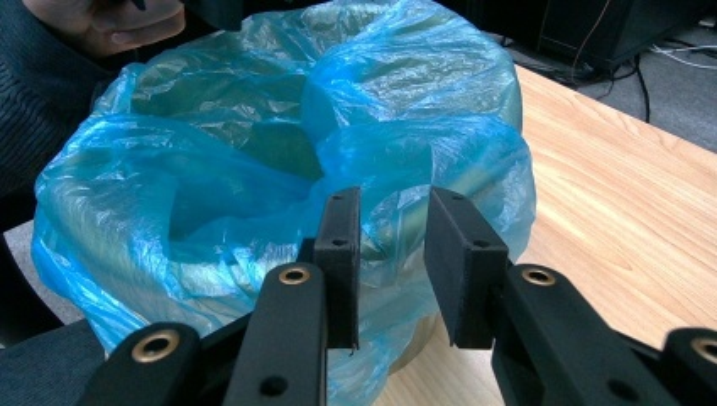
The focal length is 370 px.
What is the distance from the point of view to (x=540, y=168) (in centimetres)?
39.5

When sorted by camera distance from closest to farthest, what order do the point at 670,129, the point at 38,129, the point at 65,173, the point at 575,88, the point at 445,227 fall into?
the point at 445,227 → the point at 65,173 → the point at 38,129 → the point at 670,129 → the point at 575,88

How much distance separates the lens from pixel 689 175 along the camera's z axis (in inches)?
14.31

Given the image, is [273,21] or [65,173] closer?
[65,173]

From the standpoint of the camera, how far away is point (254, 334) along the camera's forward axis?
55 mm

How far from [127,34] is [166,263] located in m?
0.199

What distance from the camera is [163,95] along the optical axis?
0.212 m

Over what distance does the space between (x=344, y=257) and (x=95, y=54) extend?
281 millimetres

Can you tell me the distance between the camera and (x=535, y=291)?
6.4 centimetres

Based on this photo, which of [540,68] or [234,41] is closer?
[234,41]

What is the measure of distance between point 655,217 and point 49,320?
0.717m

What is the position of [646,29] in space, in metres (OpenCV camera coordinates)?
(1.109, -0.664, 1.401)

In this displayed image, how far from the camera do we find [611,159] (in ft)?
1.282

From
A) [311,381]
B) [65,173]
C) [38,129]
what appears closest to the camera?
[311,381]

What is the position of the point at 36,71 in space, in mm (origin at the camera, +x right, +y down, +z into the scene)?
(-216, -88, 246)

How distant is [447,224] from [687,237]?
354mm

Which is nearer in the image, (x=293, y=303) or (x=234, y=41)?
(x=293, y=303)

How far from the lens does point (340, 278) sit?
75 mm

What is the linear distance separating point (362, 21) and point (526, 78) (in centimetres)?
37.2

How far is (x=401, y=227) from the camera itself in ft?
0.373

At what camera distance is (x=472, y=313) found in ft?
0.253

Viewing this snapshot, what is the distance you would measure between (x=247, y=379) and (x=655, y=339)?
1.075 ft

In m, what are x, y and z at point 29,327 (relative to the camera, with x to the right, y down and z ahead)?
(-0.423, 0.161, 0.471)
